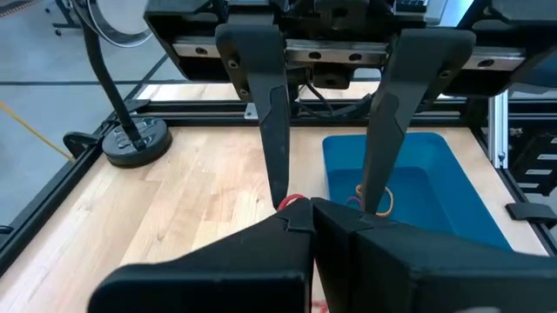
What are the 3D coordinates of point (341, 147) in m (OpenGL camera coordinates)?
(0.100, 0.020, -0.462)

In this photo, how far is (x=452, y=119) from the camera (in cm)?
53.5

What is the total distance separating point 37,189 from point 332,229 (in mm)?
2083

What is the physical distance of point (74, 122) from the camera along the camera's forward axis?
2084mm

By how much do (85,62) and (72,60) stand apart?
0.186 metres

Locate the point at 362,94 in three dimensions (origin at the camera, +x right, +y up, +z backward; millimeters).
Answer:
(187, 149, -643)

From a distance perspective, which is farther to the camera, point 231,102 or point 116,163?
point 231,102

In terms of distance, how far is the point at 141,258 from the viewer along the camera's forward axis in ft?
1.262

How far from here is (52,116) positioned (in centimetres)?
215.8

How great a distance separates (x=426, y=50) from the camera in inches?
4.45

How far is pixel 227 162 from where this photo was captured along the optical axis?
51.1 cm

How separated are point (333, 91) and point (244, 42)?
569mm

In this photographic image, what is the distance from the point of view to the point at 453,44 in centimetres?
11.1

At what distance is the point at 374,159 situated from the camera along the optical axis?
0.117 m

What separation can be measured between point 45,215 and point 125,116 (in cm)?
21.1

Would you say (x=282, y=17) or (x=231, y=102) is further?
(x=231, y=102)

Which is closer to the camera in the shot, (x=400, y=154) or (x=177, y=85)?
(x=400, y=154)

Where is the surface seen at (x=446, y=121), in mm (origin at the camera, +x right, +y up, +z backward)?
(317, 74, -536)

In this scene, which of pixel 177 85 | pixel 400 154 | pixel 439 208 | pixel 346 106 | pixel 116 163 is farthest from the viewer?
pixel 177 85

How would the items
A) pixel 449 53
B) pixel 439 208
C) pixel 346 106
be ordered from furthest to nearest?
pixel 346 106, pixel 439 208, pixel 449 53

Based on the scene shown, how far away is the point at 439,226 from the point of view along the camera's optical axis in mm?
389

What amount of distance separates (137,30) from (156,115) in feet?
0.827

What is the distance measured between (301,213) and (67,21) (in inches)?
184.67
